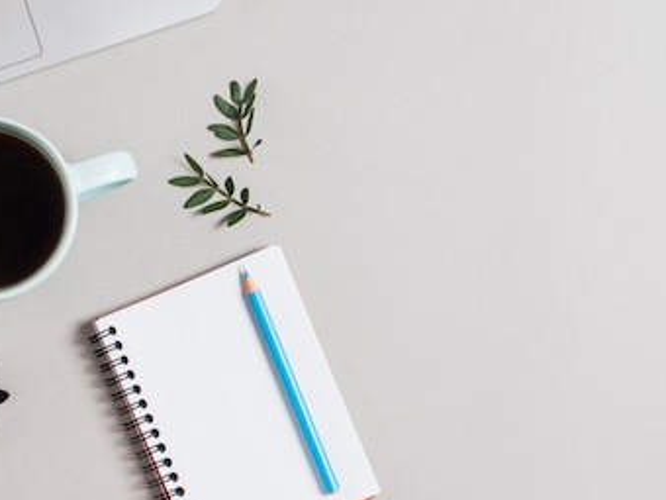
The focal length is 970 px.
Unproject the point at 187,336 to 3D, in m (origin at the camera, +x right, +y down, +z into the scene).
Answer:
(-0.12, 0.07, 0.79)

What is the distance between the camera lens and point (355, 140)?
2.62 feet

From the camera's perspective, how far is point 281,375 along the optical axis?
79 cm

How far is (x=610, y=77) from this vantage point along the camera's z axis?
0.82 metres

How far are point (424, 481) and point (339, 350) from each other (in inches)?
5.1

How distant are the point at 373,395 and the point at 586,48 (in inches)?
13.4

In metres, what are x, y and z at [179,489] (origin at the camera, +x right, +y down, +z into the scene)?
(-0.13, 0.19, 0.79)

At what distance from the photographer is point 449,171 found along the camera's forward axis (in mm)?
807

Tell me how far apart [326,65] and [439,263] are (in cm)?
19

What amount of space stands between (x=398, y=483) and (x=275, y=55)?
0.37m

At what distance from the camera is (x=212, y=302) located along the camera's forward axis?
2.58ft

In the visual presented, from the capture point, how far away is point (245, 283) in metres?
0.78

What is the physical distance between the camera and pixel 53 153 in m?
0.67

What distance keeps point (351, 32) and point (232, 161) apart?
5.8 inches

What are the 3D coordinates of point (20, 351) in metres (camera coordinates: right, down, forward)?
(-0.26, 0.08, 0.79)

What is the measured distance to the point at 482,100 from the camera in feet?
2.65

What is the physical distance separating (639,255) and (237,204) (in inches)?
13.4

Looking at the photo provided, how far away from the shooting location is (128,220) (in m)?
0.78
